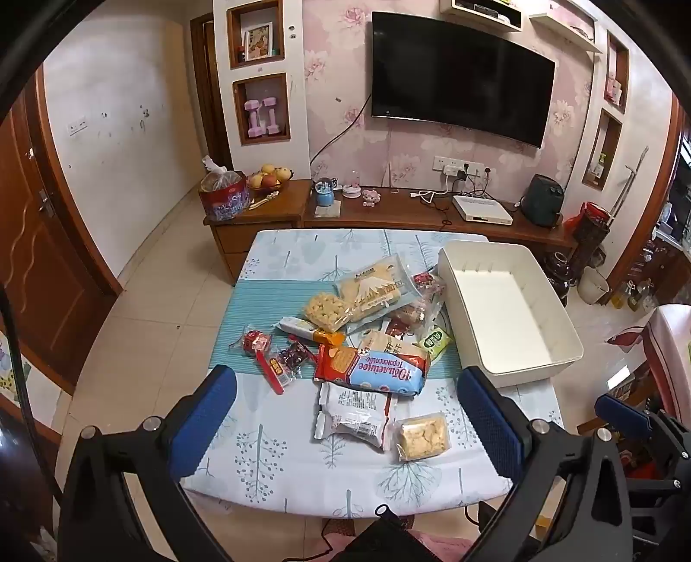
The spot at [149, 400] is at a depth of 0.99 m.
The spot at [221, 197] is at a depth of 1.02 m.
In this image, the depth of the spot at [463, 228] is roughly 1.26 m.
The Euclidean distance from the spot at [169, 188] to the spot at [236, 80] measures 1.54 m.
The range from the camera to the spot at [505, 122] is 1.07 m.
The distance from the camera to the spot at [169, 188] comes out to 2.00 m.
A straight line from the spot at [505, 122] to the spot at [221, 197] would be 1.56 m long.
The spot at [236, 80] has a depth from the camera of 0.95 m.
